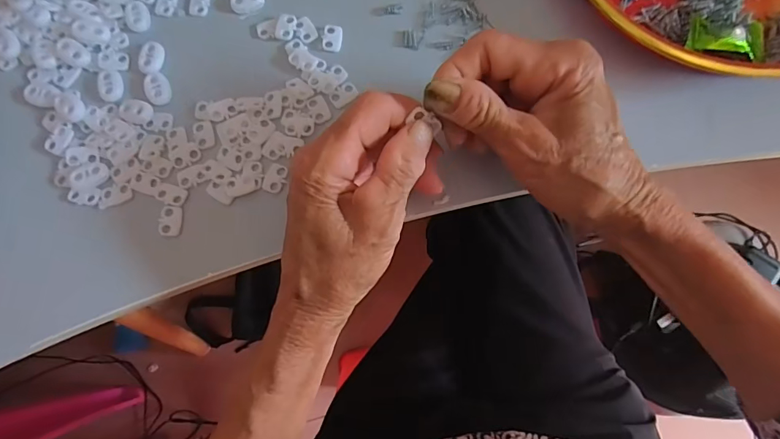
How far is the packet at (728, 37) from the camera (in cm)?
25.6
